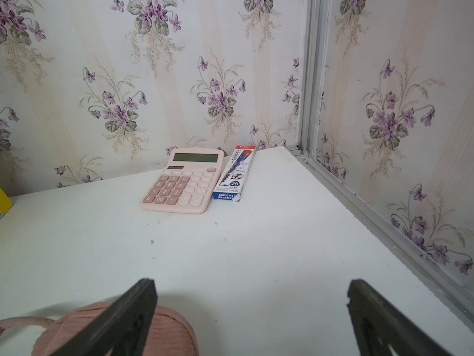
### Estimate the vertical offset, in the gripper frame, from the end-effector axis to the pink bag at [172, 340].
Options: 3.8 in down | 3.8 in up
3.8 in down

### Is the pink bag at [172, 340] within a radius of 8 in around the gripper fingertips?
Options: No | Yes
Yes

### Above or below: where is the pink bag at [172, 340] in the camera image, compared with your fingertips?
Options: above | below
below

